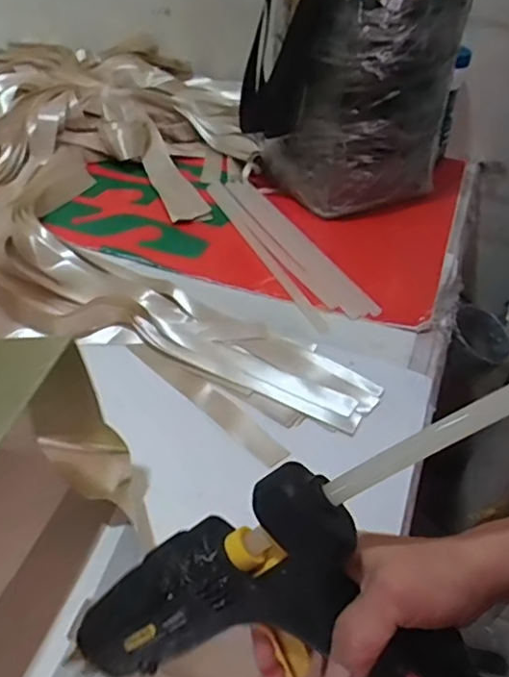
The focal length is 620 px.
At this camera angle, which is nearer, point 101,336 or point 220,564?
point 220,564

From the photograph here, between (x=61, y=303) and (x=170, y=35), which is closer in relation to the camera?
(x=61, y=303)

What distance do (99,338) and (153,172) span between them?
0.315 m

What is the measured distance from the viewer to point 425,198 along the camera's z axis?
809 mm

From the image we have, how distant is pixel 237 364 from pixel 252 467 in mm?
113

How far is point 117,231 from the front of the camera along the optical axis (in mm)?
721

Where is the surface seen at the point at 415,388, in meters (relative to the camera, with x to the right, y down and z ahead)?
(0.145, 0.046, 0.554)

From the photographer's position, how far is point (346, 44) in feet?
2.154

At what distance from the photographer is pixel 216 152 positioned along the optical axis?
88.1cm

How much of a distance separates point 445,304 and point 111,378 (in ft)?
1.128

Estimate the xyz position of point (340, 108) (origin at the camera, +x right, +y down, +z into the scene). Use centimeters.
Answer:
(9.4, -25.1, 69.7)

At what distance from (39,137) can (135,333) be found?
37.4 cm

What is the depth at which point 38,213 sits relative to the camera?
2.312ft

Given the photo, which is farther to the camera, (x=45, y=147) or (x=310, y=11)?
(x=45, y=147)

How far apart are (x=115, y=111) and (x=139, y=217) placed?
0.239 meters

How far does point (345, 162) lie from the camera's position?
2.424ft

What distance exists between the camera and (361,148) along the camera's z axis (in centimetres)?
73.0

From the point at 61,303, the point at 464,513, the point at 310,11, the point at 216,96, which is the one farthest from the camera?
the point at 464,513

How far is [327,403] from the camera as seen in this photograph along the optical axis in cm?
52.4

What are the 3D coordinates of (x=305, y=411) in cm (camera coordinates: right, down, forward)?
(4.3, 6.1, 51.2)

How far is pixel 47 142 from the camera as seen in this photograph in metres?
0.802

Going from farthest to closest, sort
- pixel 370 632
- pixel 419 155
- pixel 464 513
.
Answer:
1. pixel 464 513
2. pixel 419 155
3. pixel 370 632

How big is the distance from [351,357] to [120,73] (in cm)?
63.6
